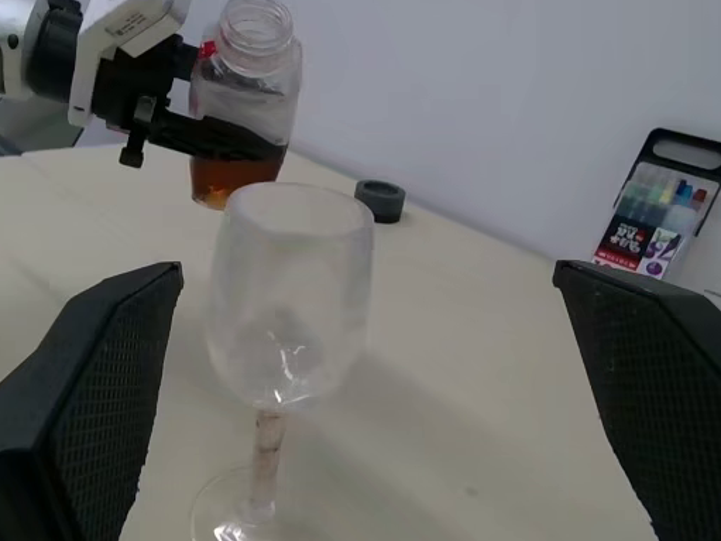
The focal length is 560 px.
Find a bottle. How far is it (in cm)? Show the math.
Pixel: (246, 75)
Opposite edges: (190, 92), (295, 112)
Apparent span = sqrt((295 - 190)**2 + (112 - 92)**2) = 107 px
Actual span ~ 6.0 cm
Distance from the camera = focal length * actual span / apparent span = 560 * 6.0 / 107 = 31.4 cm
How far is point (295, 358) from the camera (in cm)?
23.1
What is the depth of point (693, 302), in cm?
7.4
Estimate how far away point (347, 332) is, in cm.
24.1
